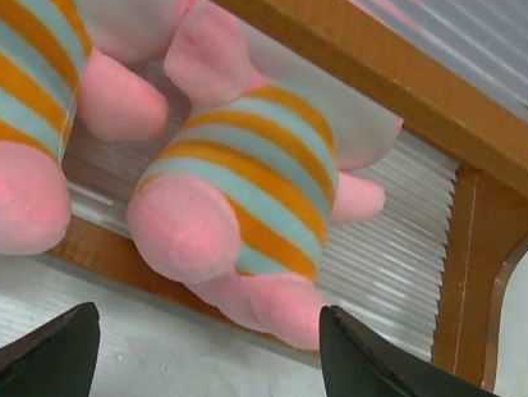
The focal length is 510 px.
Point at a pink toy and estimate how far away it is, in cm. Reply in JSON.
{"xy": [234, 206], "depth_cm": 17.7}
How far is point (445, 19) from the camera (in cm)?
15.7
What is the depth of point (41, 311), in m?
0.23
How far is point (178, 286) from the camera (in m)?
0.23
